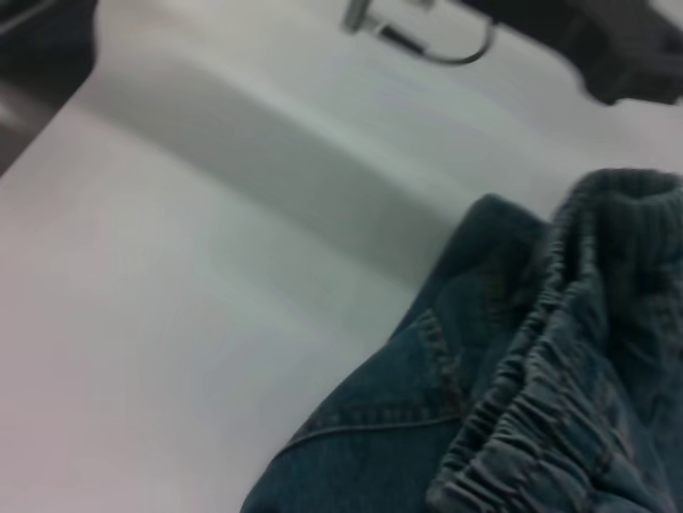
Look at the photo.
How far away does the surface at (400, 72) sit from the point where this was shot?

0.425 metres.

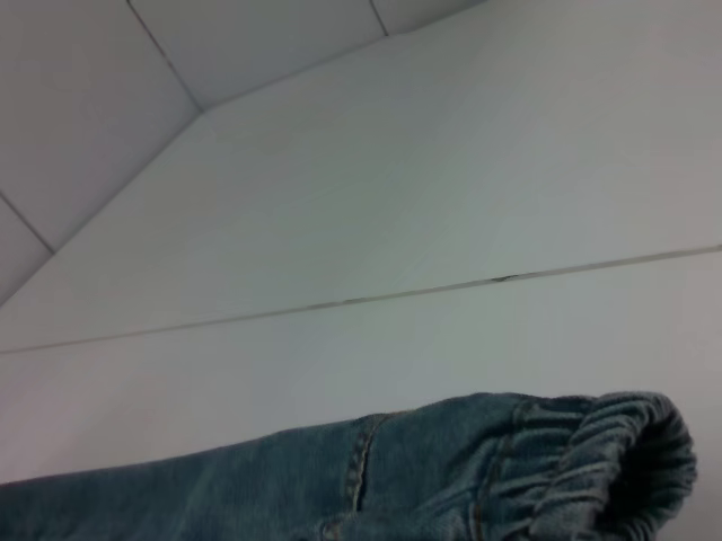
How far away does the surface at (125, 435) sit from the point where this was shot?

0.474 metres.

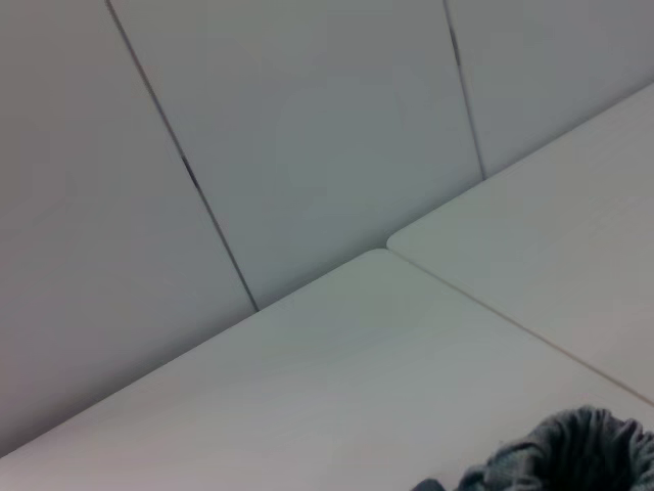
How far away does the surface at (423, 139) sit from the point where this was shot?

0.851 metres.

